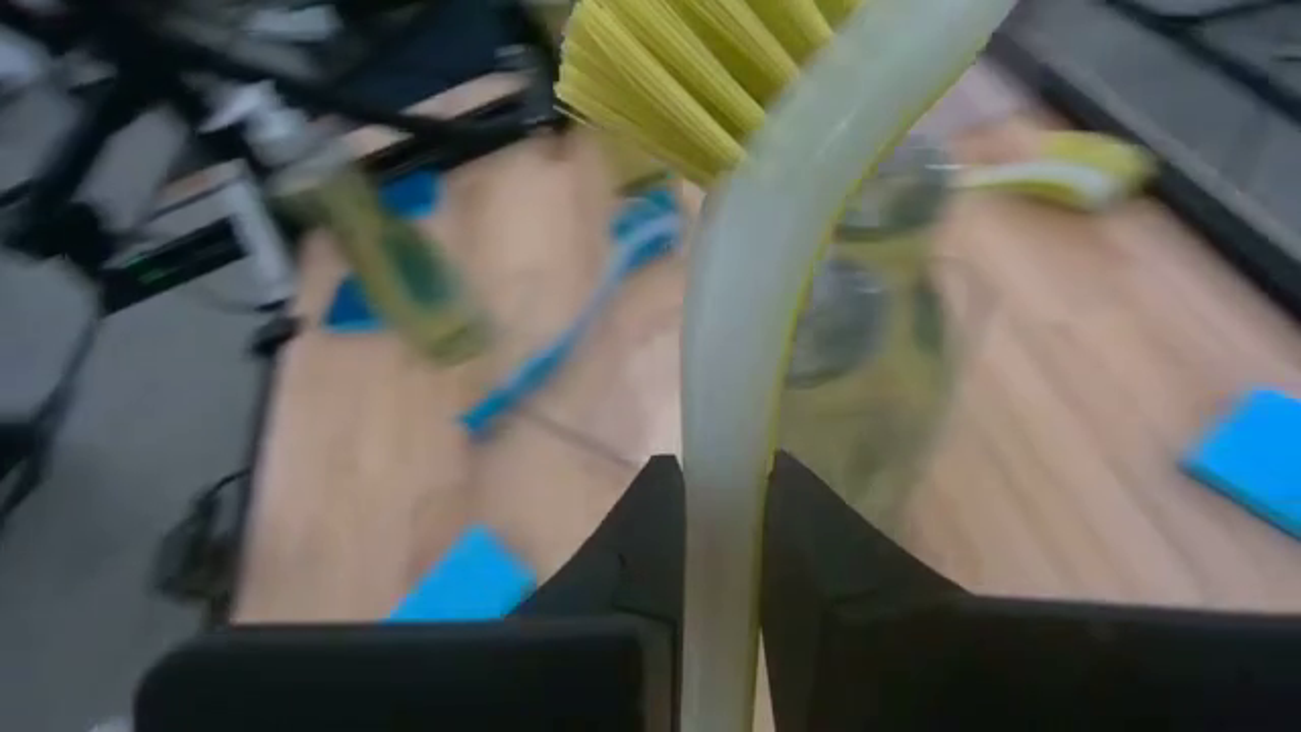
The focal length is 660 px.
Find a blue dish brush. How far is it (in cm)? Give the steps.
Location: (647, 224)
Opposite edges: (487, 434), (672, 197)
Size in pixels = sqrt((672 - 487)**2 + (434 - 197)**2) = 301 px
Physical size ~ 24.9 cm
Depth = focal length * physical size / size in pixels = 660 * 24.9 / 301 = 54.6 cm
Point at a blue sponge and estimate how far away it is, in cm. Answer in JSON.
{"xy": [1245, 458], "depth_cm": 33.0}
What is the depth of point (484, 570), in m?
0.43
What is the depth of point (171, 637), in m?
1.58
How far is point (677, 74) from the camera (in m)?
0.09
